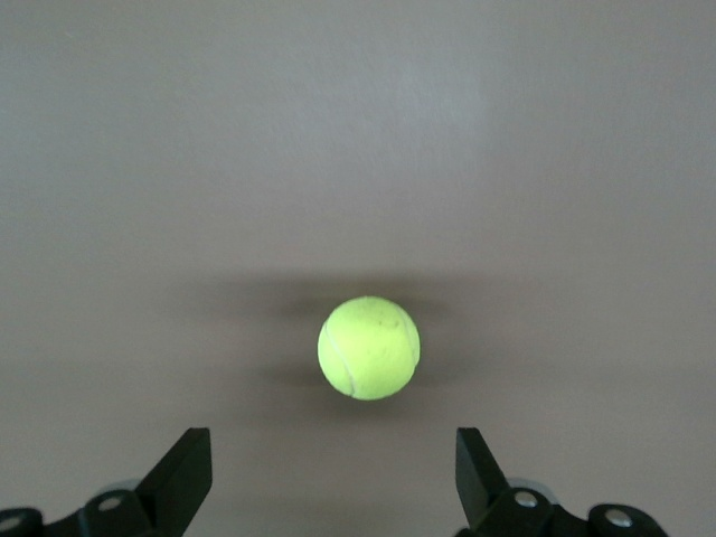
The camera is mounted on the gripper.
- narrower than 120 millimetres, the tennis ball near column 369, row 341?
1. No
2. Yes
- 2
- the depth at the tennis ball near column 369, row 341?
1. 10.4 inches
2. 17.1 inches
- 1
